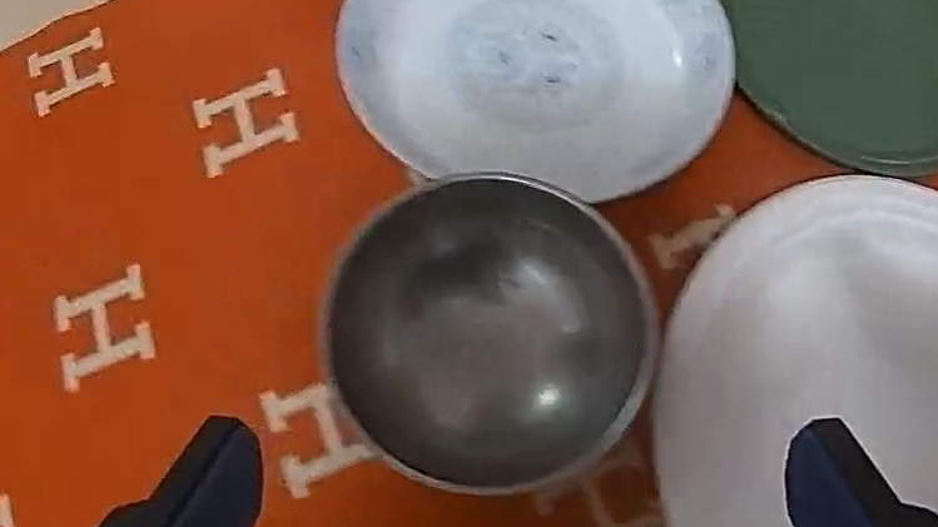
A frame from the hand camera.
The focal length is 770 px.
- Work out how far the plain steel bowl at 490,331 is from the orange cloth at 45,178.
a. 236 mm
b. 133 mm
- a. 236 mm
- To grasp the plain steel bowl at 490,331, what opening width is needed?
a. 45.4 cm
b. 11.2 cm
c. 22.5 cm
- b. 11.2 cm
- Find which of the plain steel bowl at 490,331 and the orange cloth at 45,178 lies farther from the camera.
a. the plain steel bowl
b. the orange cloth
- b. the orange cloth
